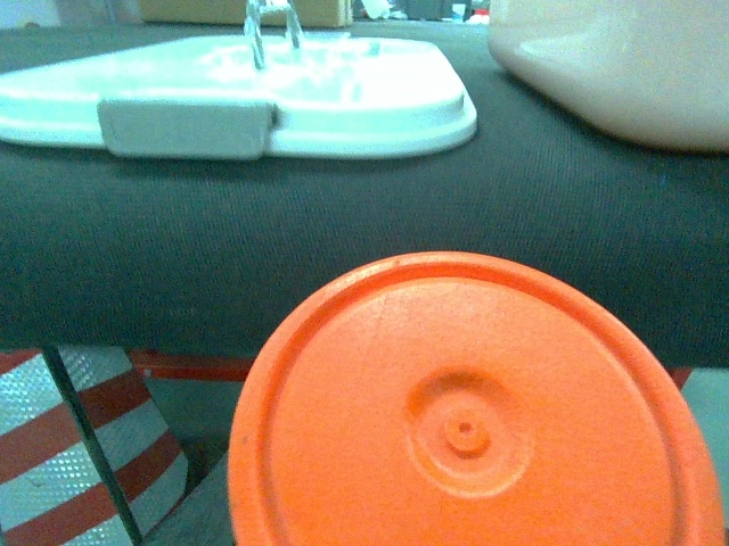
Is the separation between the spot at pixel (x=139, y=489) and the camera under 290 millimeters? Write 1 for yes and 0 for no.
0
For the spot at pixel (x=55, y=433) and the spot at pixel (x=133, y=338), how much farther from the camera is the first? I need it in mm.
388
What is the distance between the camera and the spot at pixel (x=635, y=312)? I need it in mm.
164
